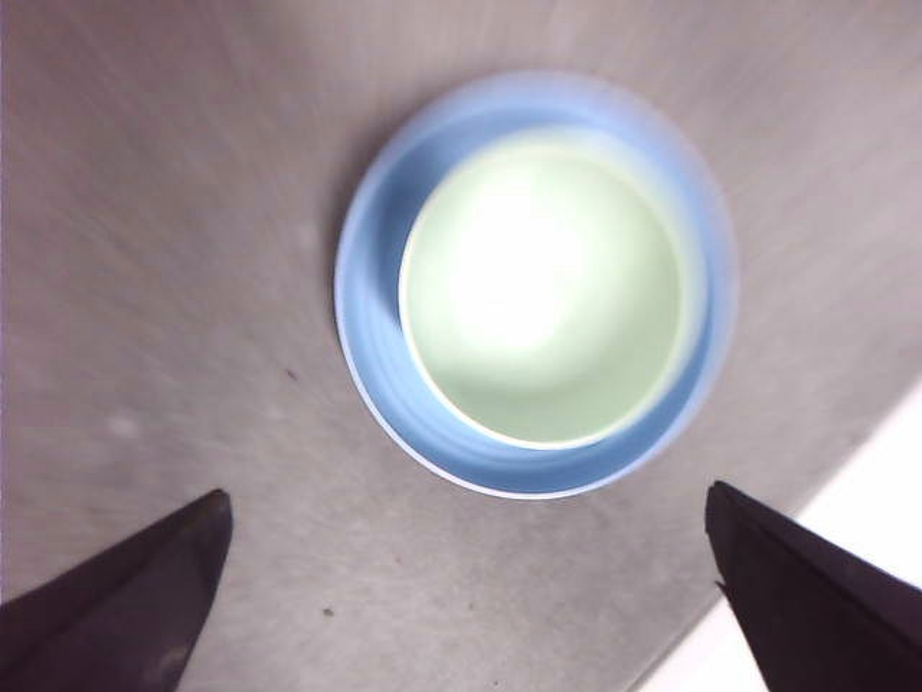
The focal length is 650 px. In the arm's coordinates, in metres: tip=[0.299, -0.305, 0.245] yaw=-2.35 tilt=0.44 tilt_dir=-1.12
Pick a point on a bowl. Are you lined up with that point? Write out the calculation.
Bowl: at (540, 296)
Spot straight below the gripper: (411, 428)
Gap right in the image ≈ 0.068 m
Gap up in the image ≈ 0.068 m
Image right, in the arm's axes = (cos(yaw), sin(yaw)) = (cos(-2.35), sin(-2.35)) = (-0.703, -0.711)
Image up, in the arm's axes = (-sin(yaw), cos(yaw)) = (0.711, -0.703)
Move = gap right * image right + gap up * image up = 0.068 * (-0.703, -0.711) + 0.068 * (0.711, -0.703) = (0.001, -0.096) m
Goal = tip + move = (0.299, -0.305) + (0.001, -0.096) = (0.300, -0.401) m
Distance to move = sqrt(0.001^2 + (-0.096)^2) = 0.096 m
Lined up (within 0.02 m)? 0.096 >= 0.02, so no
